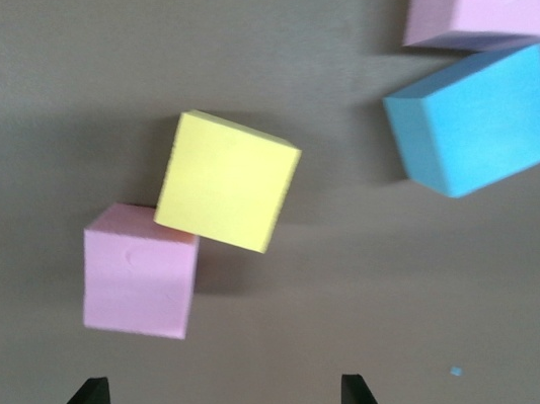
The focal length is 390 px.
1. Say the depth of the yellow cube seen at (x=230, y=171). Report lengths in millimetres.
203
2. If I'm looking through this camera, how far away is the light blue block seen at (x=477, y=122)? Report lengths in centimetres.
20.5
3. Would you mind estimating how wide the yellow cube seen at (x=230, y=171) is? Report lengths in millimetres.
63
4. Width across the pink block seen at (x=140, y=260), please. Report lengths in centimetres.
6.1
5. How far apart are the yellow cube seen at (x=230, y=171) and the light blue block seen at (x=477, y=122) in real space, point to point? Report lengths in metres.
0.133
